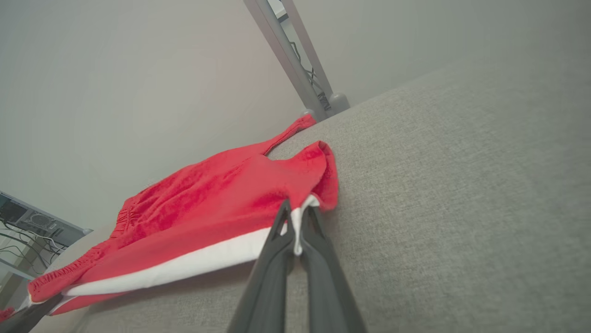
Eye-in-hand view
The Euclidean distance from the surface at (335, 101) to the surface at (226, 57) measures 25 centimeters.
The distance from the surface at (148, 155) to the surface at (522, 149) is 71 centimeters.
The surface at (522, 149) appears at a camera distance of 13 centimeters.
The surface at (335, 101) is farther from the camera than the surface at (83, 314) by 28 centimeters.
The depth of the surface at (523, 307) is 9 centimeters.
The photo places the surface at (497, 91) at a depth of 17 centimeters.
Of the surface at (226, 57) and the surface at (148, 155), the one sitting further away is the surface at (148, 155).
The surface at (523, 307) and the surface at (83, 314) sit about 38 centimeters from each other.
